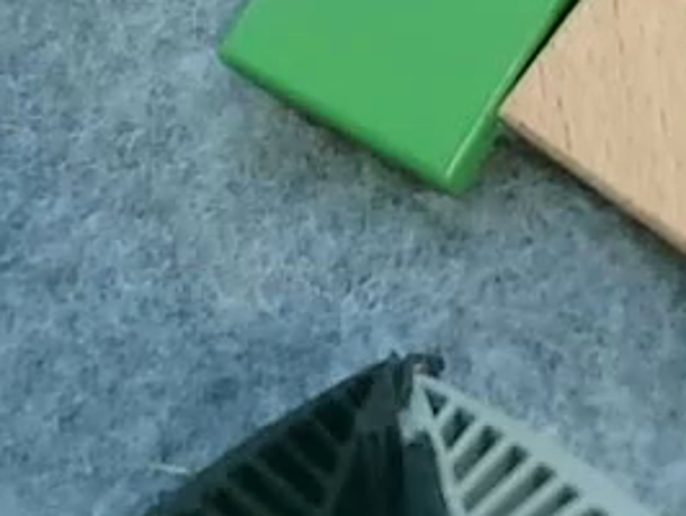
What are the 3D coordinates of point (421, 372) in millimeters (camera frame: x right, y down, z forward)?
(9, 13, 131)

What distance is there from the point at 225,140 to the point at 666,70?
6.1 cm

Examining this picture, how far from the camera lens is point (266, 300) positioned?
0.514 ft

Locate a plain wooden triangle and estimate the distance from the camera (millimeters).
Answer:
[627,91], 135 millimeters

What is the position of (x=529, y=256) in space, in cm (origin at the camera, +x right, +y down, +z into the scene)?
(2.4, 0.0, 14.6)

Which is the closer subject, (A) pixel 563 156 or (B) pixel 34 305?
(A) pixel 563 156

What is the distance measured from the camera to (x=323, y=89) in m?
0.146

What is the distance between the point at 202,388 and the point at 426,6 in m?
0.058

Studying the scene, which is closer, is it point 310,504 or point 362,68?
point 310,504

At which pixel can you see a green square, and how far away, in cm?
(413, 6), 14.4 cm

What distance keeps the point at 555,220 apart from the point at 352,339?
0.031 m

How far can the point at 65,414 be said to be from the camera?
163mm

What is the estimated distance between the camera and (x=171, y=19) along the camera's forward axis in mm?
168

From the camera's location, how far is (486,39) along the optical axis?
0.140 metres

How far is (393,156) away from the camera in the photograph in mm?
143

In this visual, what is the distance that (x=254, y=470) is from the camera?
113mm

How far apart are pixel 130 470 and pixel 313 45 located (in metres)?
0.062

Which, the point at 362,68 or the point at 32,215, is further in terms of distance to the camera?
the point at 32,215

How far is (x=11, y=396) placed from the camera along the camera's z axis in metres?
0.167
